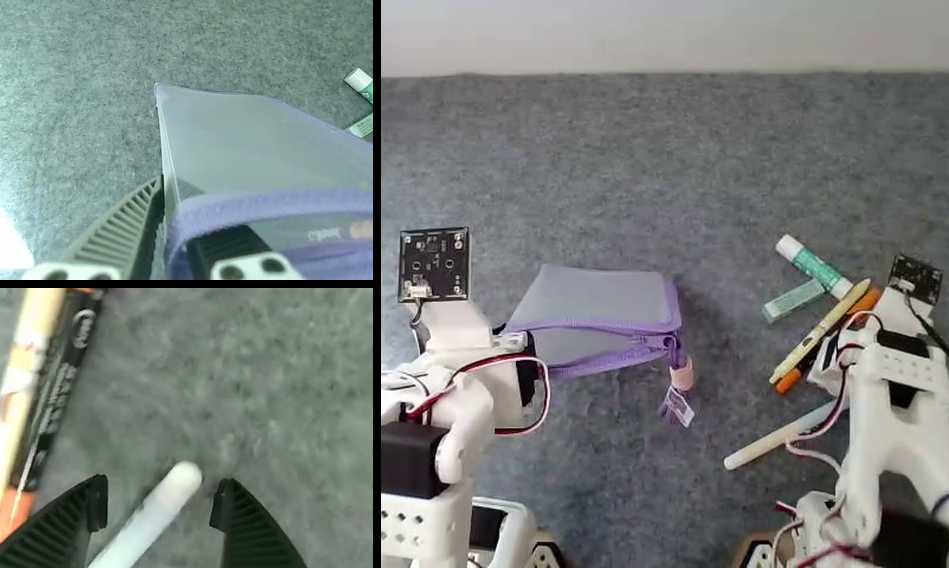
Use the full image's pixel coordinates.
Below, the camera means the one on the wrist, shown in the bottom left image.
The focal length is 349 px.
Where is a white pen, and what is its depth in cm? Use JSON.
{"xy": [138, 534], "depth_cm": 12.8}
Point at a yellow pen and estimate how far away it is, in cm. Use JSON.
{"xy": [26, 373], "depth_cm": 11.9}
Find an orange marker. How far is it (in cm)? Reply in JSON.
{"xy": [68, 360], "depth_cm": 11.9}
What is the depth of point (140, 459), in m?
0.128
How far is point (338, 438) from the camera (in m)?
0.122
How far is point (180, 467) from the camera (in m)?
0.126
